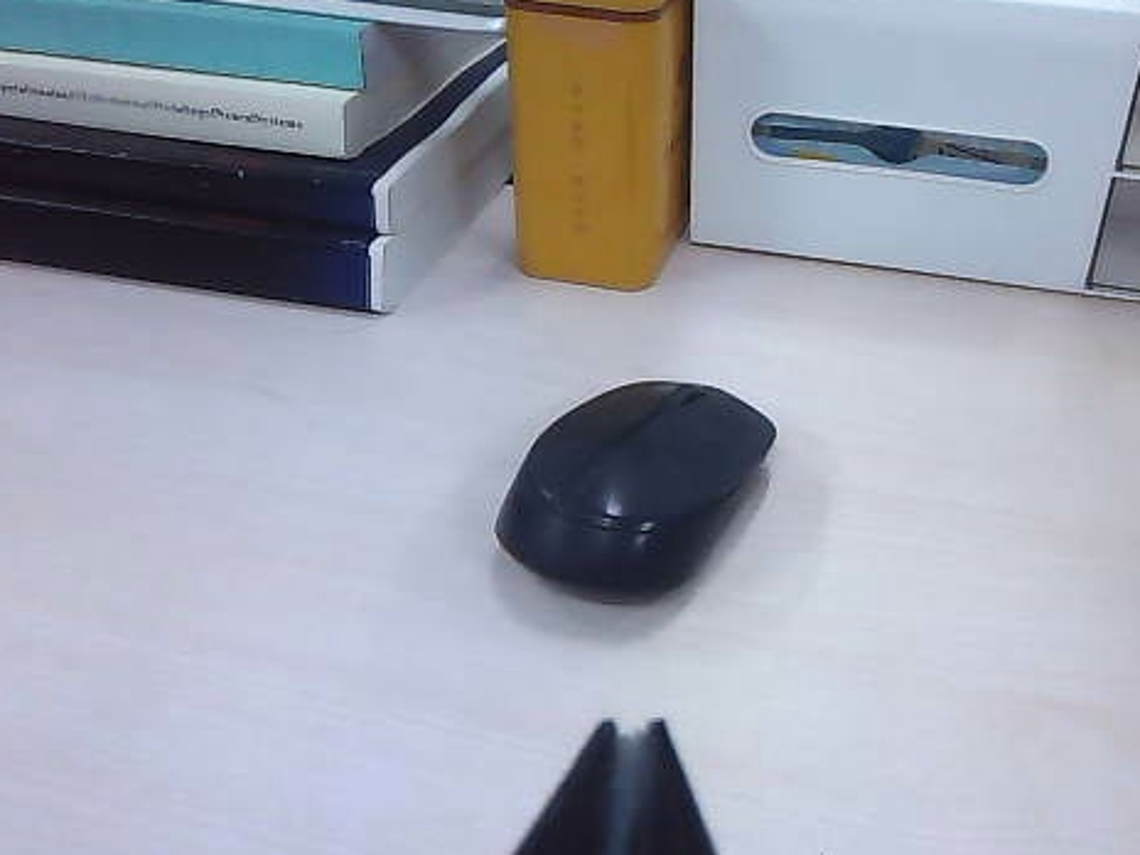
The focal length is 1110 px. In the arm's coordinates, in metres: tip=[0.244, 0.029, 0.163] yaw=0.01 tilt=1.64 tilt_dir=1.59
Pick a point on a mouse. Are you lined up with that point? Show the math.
Mouse: at (640, 485)
Spot straight below the gripper: below the picture
Error right in the picture: about -0.016 m
Error up in the picture: about 0.180 m
Picture right, in the arm's axes = (cos(yaw), sin(yaw)) = (cos(0.01), sin(0.01)) = (1.000, 0.010)
Picture up, in the arm's axes = (-sin(yaw), cos(yaw)) = (-0.010, 1.000)
Move = error right * picture right + error up * picture up = -0.016 * (1.000, 0.010) + 0.180 * (-0.010, 1.000) = (-0.018, 0.180) m
New position = tip + move = (0.244, 0.029) + (-0.018, 0.180) = (0.226, 0.209) m
Length of the move = sqrt((-0.018)^2 + 0.180^2) = 0.181 m
Lined up (within 0.02 m)? 0.181 >= 0.02, so no
